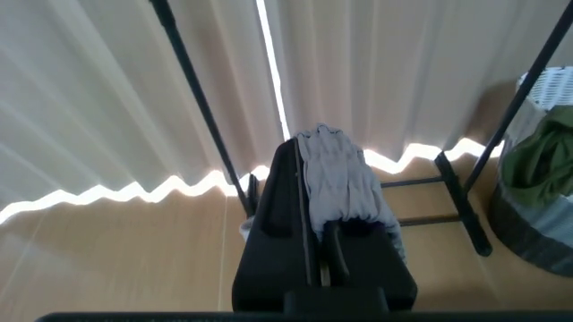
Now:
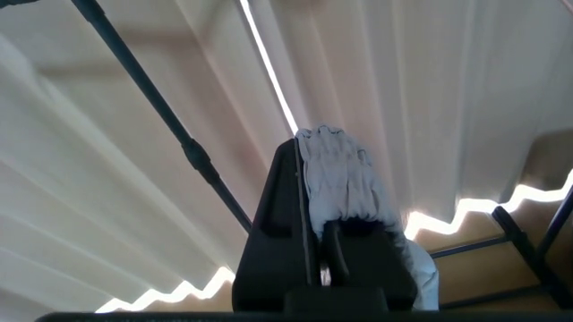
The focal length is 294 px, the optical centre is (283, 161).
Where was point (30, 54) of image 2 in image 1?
out of view
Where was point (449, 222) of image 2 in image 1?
[396, 161]
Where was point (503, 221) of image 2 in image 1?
[442, 166]
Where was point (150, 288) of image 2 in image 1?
[98, 183]
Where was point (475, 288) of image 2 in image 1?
[405, 216]
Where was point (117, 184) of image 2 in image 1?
[71, 47]
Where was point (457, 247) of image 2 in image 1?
[397, 181]
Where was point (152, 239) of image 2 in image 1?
[104, 123]
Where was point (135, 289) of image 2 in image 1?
[82, 181]
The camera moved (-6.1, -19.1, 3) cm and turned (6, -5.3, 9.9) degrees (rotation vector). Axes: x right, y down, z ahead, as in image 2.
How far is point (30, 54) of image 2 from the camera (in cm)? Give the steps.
Match in image 1: out of view, so can't triangulate
Depth ≈ 51.7 cm
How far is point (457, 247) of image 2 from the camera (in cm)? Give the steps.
Match in image 1: (397, 181)
Lens distortion: small
Without the rotation = (397, 181) rotated by (-6, 5.3, -9.9) degrees = (435, 190)
Shift in y = 190 − 247 = -57 px
Pixels from centre = 190 − 161 = 29 px
Depth = (focal length × move down − pixels from centre × move ahead) / shift = (294 × (-19.1) − 29 × 3) / (-57) = (-5615.4 − 87) / (-57) = -5702.4 / (-57) = 100.0 cm
